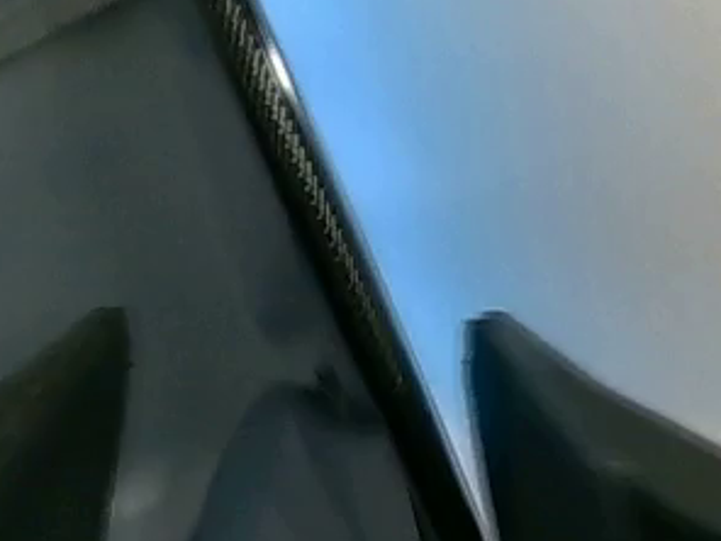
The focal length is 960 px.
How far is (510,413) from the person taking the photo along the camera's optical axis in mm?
119

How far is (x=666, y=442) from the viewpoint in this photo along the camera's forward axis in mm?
95

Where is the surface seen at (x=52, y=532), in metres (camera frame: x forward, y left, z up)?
(0.104, 0.033, -0.028)

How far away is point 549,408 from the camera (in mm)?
103

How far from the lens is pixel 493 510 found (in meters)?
0.13

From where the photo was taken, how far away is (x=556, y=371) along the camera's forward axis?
11.4 cm

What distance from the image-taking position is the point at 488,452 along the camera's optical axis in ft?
0.44

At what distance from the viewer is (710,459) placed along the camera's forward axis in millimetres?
90

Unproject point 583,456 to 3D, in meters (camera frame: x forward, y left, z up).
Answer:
(0.090, -0.020, -0.017)

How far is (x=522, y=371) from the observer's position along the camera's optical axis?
4.58 inches

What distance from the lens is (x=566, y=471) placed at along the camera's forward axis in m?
0.10
